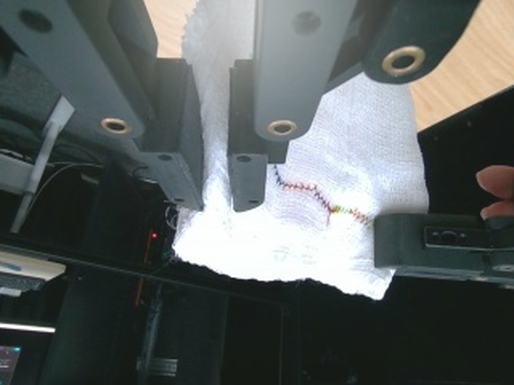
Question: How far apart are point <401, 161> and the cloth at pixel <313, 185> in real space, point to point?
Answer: About 0.045 meters, straight-line.

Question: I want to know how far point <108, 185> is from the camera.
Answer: Depth: 1.559 meters.

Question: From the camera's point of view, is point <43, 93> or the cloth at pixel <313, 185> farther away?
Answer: It's point <43, 93>.

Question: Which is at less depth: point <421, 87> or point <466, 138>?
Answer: Point <421, 87> is in front.

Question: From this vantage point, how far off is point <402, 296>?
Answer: I'd say 1.169 meters.

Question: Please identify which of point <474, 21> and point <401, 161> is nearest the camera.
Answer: I'd say point <401, 161>.

